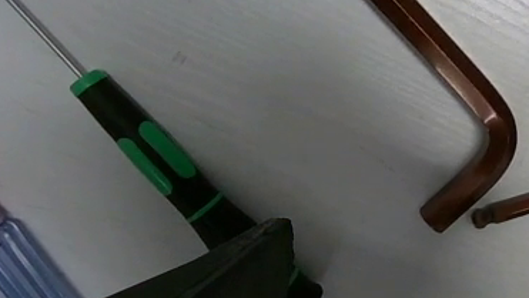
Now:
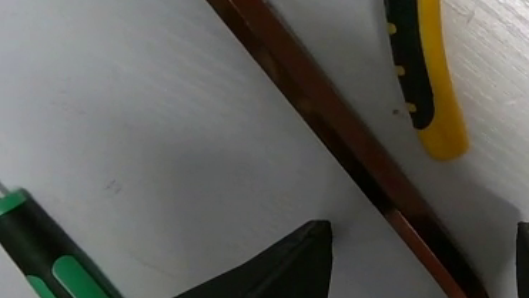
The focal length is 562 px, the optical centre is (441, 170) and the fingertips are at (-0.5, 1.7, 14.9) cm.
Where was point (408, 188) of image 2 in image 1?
[429, 17]
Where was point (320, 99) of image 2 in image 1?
out of view
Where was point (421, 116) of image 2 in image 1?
out of view
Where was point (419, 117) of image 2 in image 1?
out of view
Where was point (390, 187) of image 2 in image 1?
[414, 15]
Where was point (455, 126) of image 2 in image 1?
out of view
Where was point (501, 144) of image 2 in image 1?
out of view
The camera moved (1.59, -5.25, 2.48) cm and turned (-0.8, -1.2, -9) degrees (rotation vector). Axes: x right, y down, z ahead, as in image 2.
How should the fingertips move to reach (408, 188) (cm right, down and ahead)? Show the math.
Match in image 1: (429, 17)
Lens distortion: small
Without the rotation = (429, 17) rotated by (0.8, 1.2, 9) degrees = (465, 9)
Parallax in y = 9 − 188 = -179 px
Pixels from centre = 9 − 170 = -161 px
Depth = (focal length × move down − pixels from centre × move ahead) / parallax = (562 × (-5.25) − (-161) × 2.48) / (-179) = (-2950.5 − (-399.28)) / (-179) = -2551.22 / (-179) = 14.3 cm
Right of the camera = (x − centre x) × depth / focal length = (408 − 441) × 14.3 / 562 = -0.8 cm
Down from the camera = (y − centre y) × depth / focal length = (188 − 170) × 14.3 / 562 = 0.5 cm
Offset = (right, down, depth) − fingertips = (-0.8, 0.5, 14.3) − (-0.5, 1.7, 14.9) = (-0.3, -1.2, -0.6) cm
Would the fingertips close on that exact spot? maybe
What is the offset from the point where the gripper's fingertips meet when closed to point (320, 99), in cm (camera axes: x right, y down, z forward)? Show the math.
Match in image 1: out of view, so can't triangulate
Estimated depth ≈ 13.3 cm
Right of the camera = (x − centre x) × depth / focal length = (320 − 441) × 13.3 / 562 = -2.9 cm
Down from the camera = (y − centre y) × depth / focal length = (99 − 170) × 13.3 / 562 = -1.7 cm
Offset = (right, down, depth) − fingertips = (-2.9, -1.7, 13.3) − (-0.5, 1.7, 14.9) = (-2.4, -3.4, -1.6) cm
Would the fingertips close on that exact spot? no
